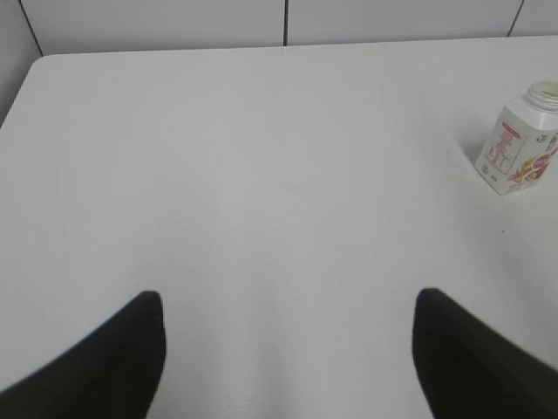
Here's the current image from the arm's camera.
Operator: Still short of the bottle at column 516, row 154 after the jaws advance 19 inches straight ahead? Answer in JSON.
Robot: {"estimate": false}
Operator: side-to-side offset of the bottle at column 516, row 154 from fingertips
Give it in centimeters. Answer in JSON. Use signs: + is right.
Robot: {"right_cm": 22.0}
